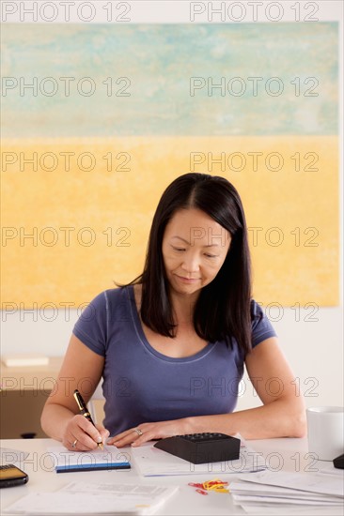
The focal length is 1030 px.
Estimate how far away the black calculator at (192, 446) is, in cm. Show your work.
Endpoints: (155, 447), (240, 440)
Physical span ≈ 16.5 cm
Span in pixels = sqrt((240 - 155)^2 + (447 - 440)^2) = 85 px
Depth = focal length * physical span / span in pixels = 1030 * 16.5 / 85 = 199.9 cm
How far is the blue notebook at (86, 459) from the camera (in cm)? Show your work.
Endpoints: (54, 461), (129, 457)
Physical span ≈ 14.9 cm
Span in pixels = sqrt((129 - 54)^2 + (461 - 457)^2) = 75 px
Depth = focal length * physical span / span in pixels = 1030 * 14.9 / 75 = 204.6 cm
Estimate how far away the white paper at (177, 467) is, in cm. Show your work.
Endpoints: (131, 461), (262, 456)
Physical span ≈ 25.1 cm
Span in pixels = sqrt((262 - 131)^2 + (461 - 456)^2) = 131 px
Depth = focal length * physical span / span in pixels = 1030 * 25.1 / 131 = 197.4 cm
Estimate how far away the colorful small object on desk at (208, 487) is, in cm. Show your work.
Endpoints: (188, 485), (228, 483)
Physical span ≈ 7.1 cm
Span in pixels = sqrt((228 - 188)^2 + (485 - 483)^2) = 40 px
Depth = focal length * physical span / span in pixels = 1030 * 7.1 / 40 = 182.8 cm
